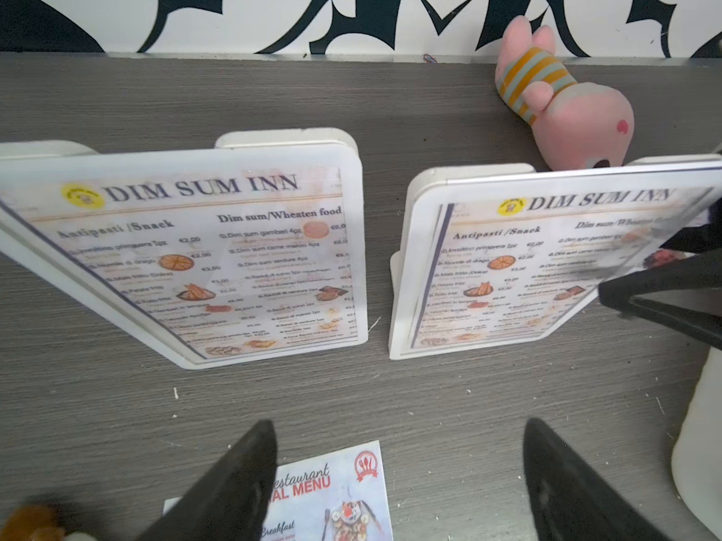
- Is the point at 443,206 more in the foreground than the point at 634,433? Return JSON.
- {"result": true}
- What is the depth value of the point at 516,186, in mm? Return JSON.
- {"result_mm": 130}
- How far back from the lens is the point at 630,171, in mm? Return JSON.
- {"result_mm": 128}
